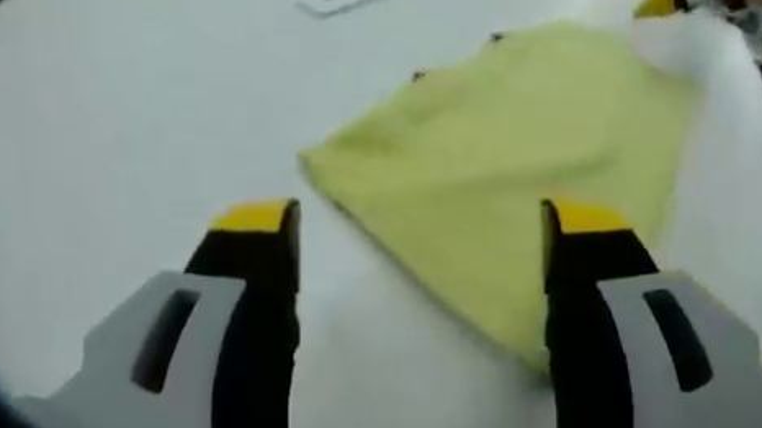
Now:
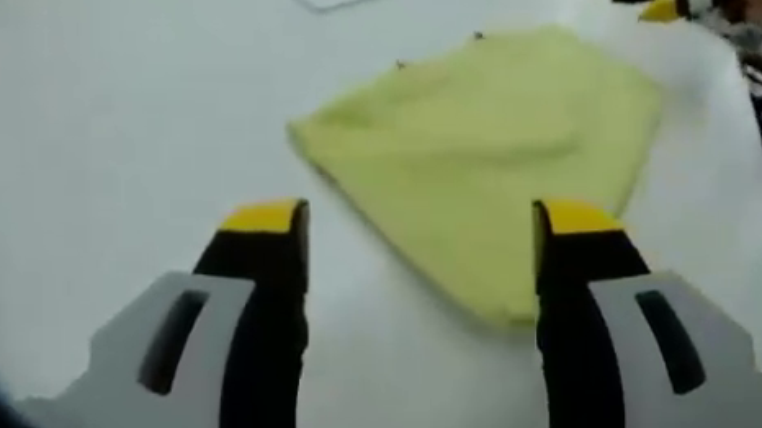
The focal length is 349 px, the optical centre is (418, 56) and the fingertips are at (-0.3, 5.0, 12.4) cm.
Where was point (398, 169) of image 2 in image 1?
[422, 200]
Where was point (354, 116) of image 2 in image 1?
[370, 139]
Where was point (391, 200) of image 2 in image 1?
[420, 236]
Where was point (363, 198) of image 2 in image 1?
[388, 237]
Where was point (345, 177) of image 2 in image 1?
[366, 213]
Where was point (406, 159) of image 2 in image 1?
[432, 187]
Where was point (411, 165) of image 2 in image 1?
[436, 195]
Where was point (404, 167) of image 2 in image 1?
[429, 198]
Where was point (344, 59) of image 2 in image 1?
[353, 71]
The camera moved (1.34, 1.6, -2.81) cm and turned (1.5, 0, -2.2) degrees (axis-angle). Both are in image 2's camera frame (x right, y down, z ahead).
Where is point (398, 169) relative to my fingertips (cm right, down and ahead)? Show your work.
Match in image 1: (422, 200)
Lens distortion: too large to triangulate
Estimated depth ≈ 21.7 cm
Right of the camera ≈ -1.3 cm
Down from the camera ≈ 7.3 cm
Offset = (right, down, depth) − fingertips = (-1.3, 7.3, 21.7) − (-0.3, 5.0, 12.4) = (-1.0, 2.3, 9.3) cm
Between the fingers? no
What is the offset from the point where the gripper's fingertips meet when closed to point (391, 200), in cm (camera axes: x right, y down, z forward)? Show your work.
Match in image 1: (420, 236)
Lens distortion: too large to triangulate
Estimated depth ≈ 19.4 cm
Right of the camera ≈ -1.6 cm
Down from the camera ≈ 8.5 cm
Offset = (right, down, depth) − fingertips = (-1.6, 8.5, 19.4) − (-0.3, 5.0, 12.4) = (-1.3, 3.5, 7.0) cm
Between the fingers? no
